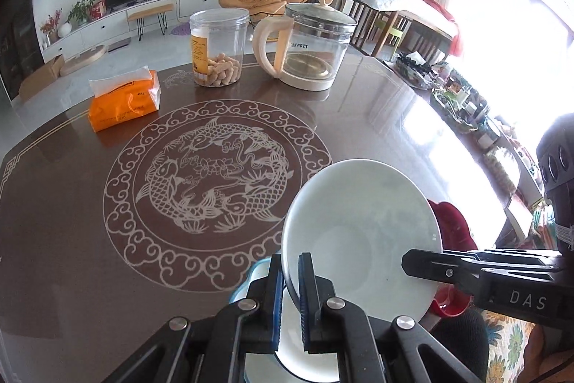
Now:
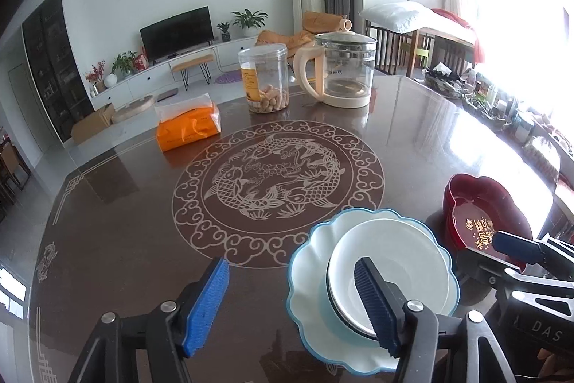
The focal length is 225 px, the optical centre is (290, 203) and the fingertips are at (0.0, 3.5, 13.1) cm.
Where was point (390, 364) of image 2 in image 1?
out of view
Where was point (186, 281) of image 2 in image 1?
[123, 307]
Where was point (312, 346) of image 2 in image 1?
out of view
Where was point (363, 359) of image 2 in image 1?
out of view
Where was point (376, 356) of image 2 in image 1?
out of view
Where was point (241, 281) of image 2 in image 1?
[177, 308]
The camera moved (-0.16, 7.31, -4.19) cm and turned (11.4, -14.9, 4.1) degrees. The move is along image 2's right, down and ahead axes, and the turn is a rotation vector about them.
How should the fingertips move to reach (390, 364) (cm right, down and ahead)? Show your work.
Match in image 1: out of view, so can't triangulate
Estimated depth ≈ 13.9 cm
Right of the camera ≈ 8.4 cm
Down from the camera ≈ 13.6 cm
From the fingertips = (right, down, depth) - fingertips = (8.4, 13.6, 13.9) - (0.0, 3.5, 13.1) = (8.4, 10.1, 0.8) cm
If I closed now, would that point be between the fingertips? no
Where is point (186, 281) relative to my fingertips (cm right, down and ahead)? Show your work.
Match in image 1: (123, 307)
Lens distortion: too large to triangulate
Estimated depth ≈ 25.2 cm
Right of the camera ≈ -13.3 cm
Down from the camera ≈ 9.9 cm
From the fingertips = (right, down, depth) - fingertips = (-13.3, 9.9, 25.2) - (0.0, 3.5, 13.1) = (-13.3, 6.4, 12.1) cm
If I closed now, would that point be between the fingertips? no
